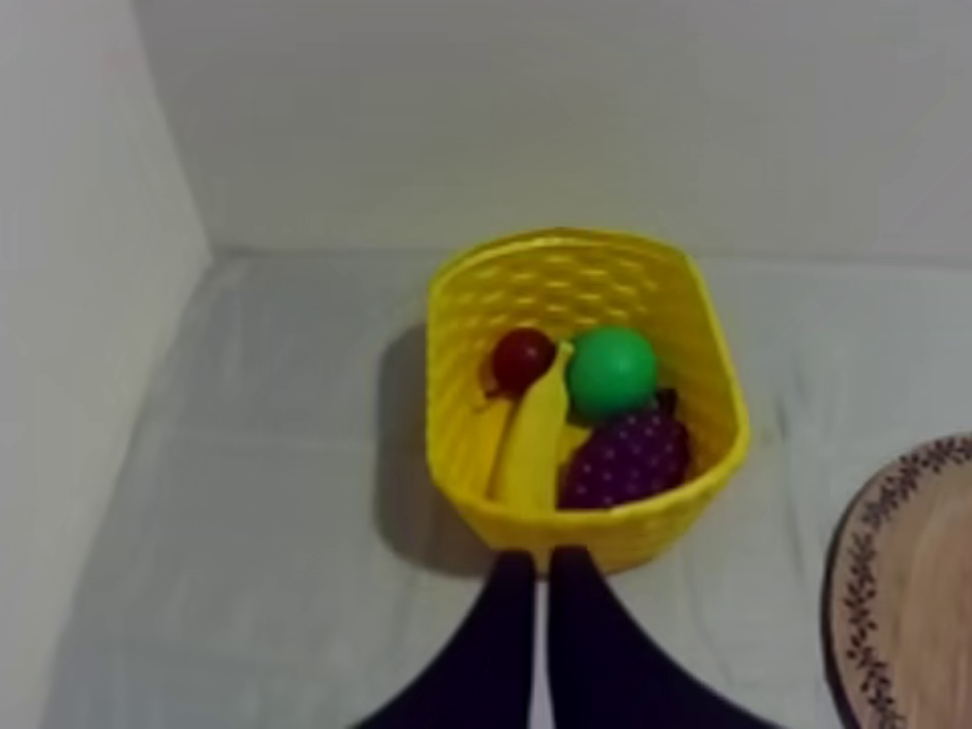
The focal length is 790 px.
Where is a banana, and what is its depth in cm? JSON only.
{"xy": [531, 444], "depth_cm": 53.5}
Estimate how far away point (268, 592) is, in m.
0.489
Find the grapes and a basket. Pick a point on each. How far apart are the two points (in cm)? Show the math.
Grapes: pixel (628, 462), depth ~ 48.3 cm
Basket: pixel (653, 527), depth ~ 43.0 cm
Difference in the image plane ~ 3.1 cm
Depth difference = 48.3 - 43.0 = 5.3 cm
Distance = sqrt(difference in the image plane**2 + depth difference**2) = sqrt(3.1**2 + 5.3**2) = 6.1 cm
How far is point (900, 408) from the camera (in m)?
0.570
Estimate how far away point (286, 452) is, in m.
0.563
